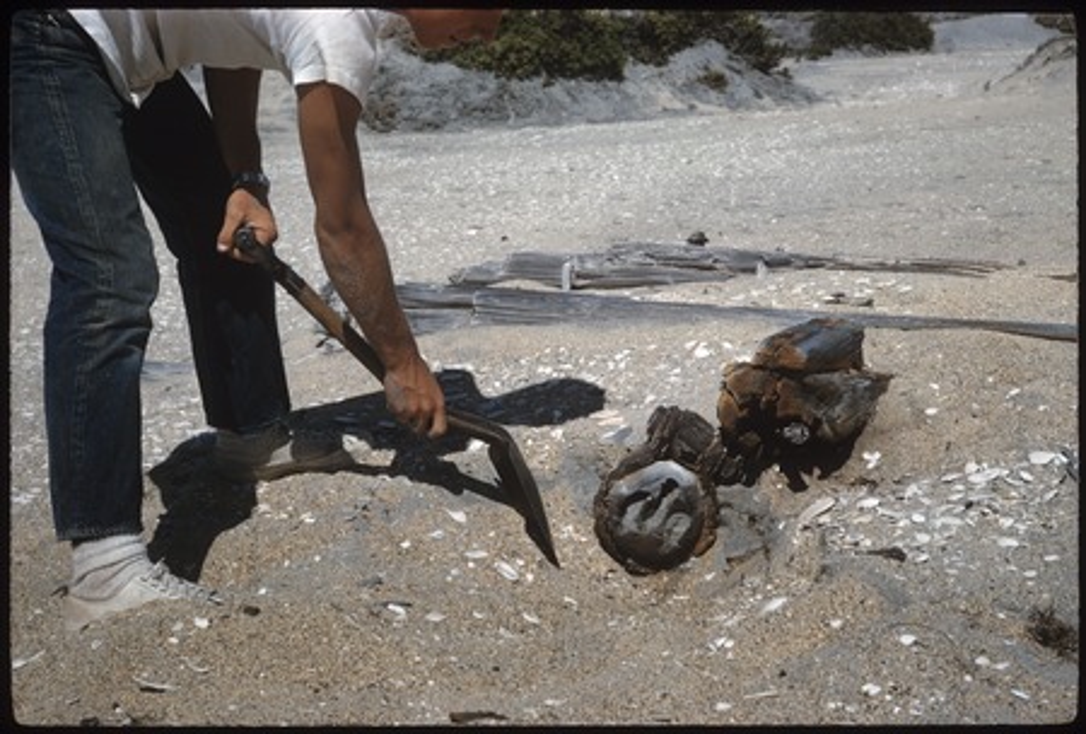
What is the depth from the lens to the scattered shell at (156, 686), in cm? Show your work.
Edges: (134, 681), (174, 689)
Actual size across the line of sight ≈ 8.0 cm
Size in pixels = √((174 - 134)² + (689 - 681)²) = 41 px
Focal length ≈ 1440 px
Distance from the camera = focal length × actual size / size in pixels = 1440 × 8.0 / 41 = 281.0 cm
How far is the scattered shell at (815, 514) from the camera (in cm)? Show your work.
Edges: (796, 525), (834, 497)
Actual size across the line of sight ≈ 11.3 cm
Size in pixels = √((834 - 796)² + (525 - 497)²) = 47 px
Distance from the camera = focal length × actual size / size in pixels = 1440 × 11.3 / 47 = 346.2 cm
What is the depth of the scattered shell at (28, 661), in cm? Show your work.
Edges: (11, 663), (44, 653)
Actual size across the line of sight ≈ 7.3 cm
Size in pixels = √((44 - 11)² + (663 - 653)²) = 34 px
Distance from the camera = focal length × actual size / size in pixels = 1440 × 7.3 / 34 = 309.2 cm
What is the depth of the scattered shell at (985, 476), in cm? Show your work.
Edges: (970, 482), (1007, 470)
Actual size across the line of sight ≈ 9.4 cm
Size in pixels = √((1007 - 970)² + (482 - 470)²) = 39 px
Distance from the camera = focal length × actual size / size in pixels = 1440 × 9.4 / 39 = 347.1 cm
